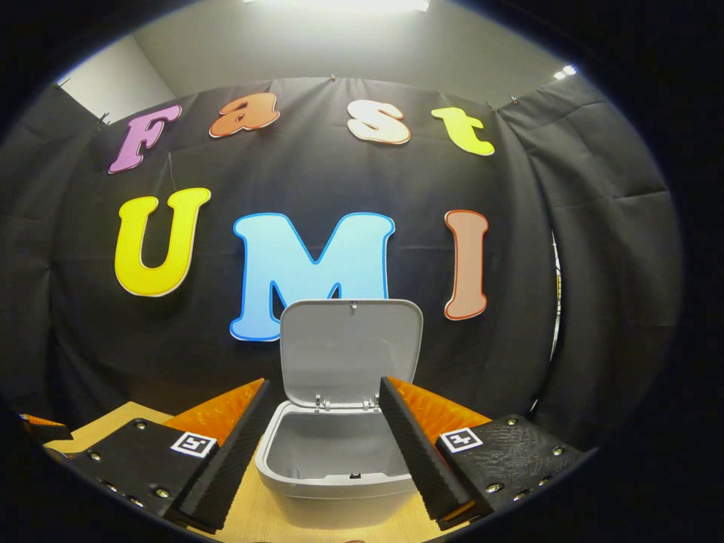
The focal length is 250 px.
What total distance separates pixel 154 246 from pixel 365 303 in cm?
54.1

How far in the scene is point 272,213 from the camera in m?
0.51

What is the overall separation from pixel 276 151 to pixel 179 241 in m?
0.37

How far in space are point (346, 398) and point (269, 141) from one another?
0.71m

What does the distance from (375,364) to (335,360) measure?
58 millimetres

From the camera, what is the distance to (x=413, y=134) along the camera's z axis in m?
0.64

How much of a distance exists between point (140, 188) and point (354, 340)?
71.3 cm

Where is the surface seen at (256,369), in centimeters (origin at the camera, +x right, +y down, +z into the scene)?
(-23.5, 25.8, 47.7)

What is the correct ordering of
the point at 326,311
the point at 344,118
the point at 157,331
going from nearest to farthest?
the point at 326,311
the point at 157,331
the point at 344,118

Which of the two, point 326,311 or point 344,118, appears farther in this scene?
point 344,118

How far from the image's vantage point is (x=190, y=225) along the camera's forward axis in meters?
0.46

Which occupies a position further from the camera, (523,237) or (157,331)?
(523,237)

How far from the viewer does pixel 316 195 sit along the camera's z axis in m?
0.54

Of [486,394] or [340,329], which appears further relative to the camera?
[486,394]

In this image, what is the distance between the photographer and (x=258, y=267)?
483mm

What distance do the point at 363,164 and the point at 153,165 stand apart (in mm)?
617

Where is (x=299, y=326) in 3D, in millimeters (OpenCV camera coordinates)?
(-81, 84, 306)

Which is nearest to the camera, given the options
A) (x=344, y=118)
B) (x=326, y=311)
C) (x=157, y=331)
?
(x=326, y=311)

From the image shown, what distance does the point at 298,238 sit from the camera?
0.51 m

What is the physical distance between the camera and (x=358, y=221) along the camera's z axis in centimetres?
54.0

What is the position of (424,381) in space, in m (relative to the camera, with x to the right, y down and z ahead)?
(0.180, 0.332, 0.577)

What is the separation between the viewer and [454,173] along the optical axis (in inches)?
25.01

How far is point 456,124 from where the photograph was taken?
0.69 metres
